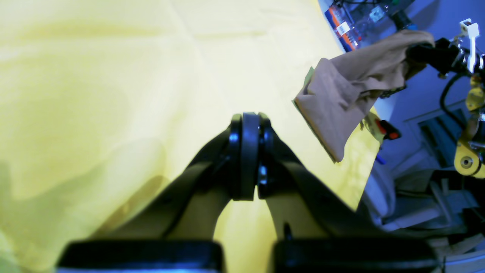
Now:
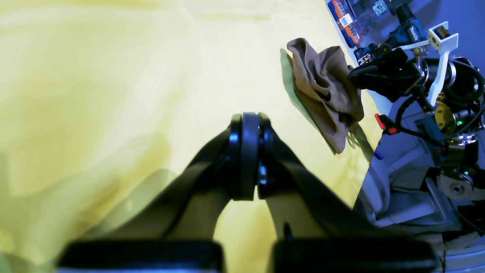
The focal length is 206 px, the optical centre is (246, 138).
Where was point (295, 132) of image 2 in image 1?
[294, 143]
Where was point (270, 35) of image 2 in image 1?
[268, 49]
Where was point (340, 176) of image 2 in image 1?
[340, 183]
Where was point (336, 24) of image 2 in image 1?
[333, 33]
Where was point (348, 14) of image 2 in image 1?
[345, 22]
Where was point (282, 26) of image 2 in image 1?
[280, 40]
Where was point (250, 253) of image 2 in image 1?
[252, 264]
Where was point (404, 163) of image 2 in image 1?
[408, 166]
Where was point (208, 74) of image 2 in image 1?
[209, 93]
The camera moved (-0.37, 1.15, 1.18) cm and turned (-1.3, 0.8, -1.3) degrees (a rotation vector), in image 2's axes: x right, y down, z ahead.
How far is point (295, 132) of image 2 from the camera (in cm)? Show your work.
Same point in image 1: (294, 143)
Lens distortion: small
Corrected for the turn = (294, 143) rotated by (1.3, -0.8, 1.3) degrees = (291, 139)
Parallax in y = 139 - 132 = 7 px, too small to triangulate
Depth ≈ 32.9 cm
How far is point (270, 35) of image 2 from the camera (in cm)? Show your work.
Same point in image 1: (268, 49)
Lens distortion: small
Corrected for the turn = (268, 49) rotated by (1.3, -0.8, 1.3) degrees = (267, 44)
Parallax in y = 44 - 35 = 9 px, too small to triangulate
Depth ≈ 36.9 cm
